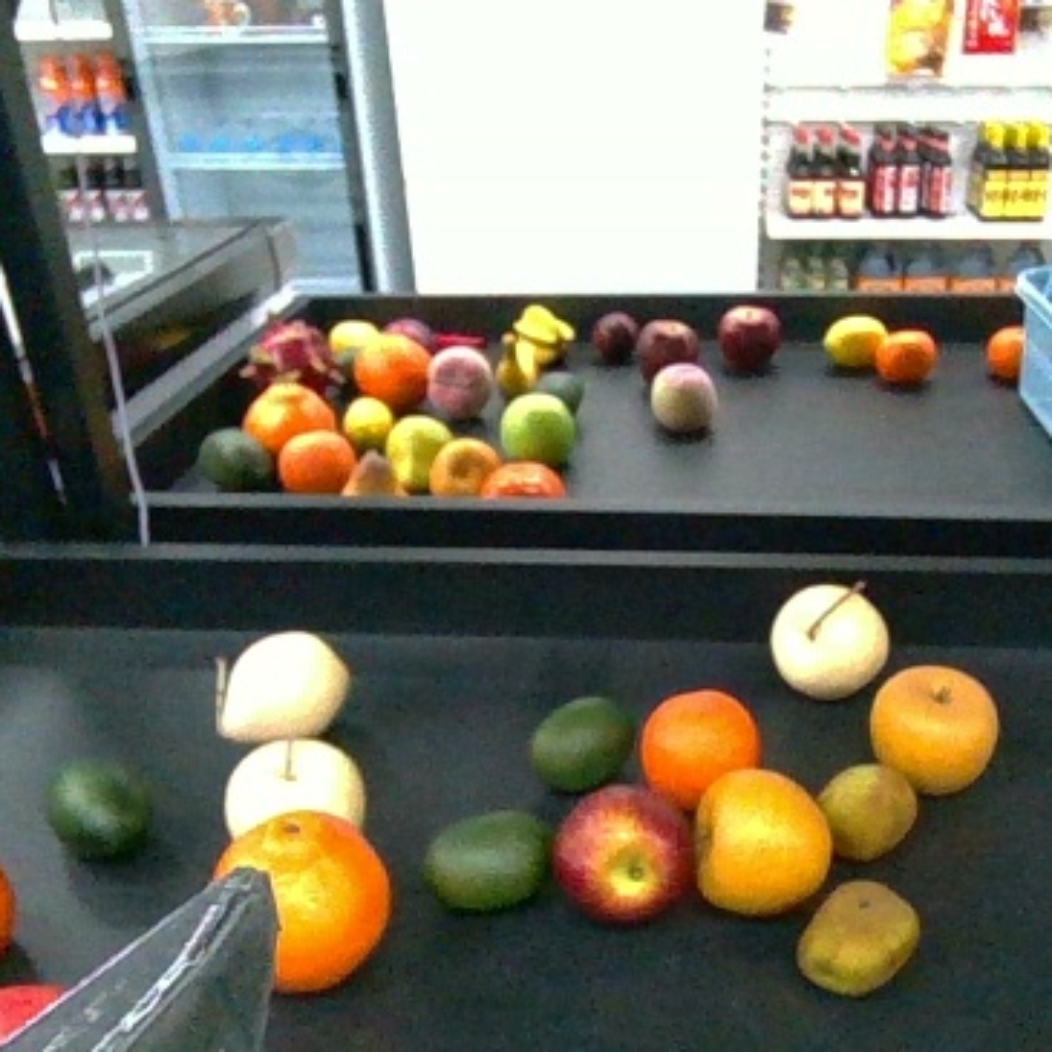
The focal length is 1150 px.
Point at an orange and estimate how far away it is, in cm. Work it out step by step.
Pixel: (330, 880)
Endpoints: (269, 818), (353, 969)
Span in pixels = sqrt((353 - 269)^2 + (969 - 818)^2) = 173 px
True span ≈ 9.5 cm
Depth = focal length * true span / span in pixels = 1150 * 9.5 / 173 = 63.2 cm
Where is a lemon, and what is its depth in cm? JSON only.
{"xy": [854, 338], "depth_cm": 170.8}
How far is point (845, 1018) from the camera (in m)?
0.63
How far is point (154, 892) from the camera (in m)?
0.72
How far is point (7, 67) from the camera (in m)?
0.83
